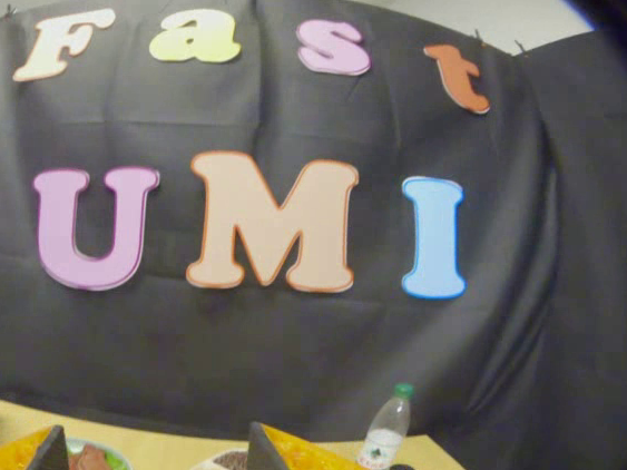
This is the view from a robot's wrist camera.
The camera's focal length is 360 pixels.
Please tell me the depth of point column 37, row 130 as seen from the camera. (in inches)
25.7 in.
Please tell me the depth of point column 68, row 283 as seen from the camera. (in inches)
24.9 in.
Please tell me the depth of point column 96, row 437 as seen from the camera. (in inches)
19.3 in.
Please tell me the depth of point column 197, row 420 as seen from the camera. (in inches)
26.5 in.
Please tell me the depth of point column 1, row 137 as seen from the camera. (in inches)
24.4 in.
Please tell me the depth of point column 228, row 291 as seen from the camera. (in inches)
28.2 in.
